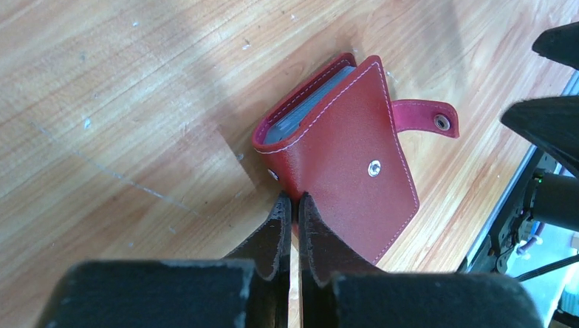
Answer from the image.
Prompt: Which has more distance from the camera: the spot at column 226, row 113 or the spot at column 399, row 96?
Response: the spot at column 399, row 96

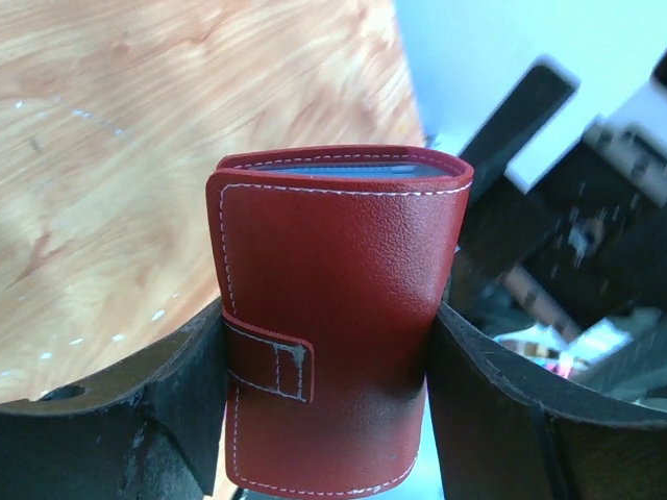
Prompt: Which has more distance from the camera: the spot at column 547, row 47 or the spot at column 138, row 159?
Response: the spot at column 547, row 47

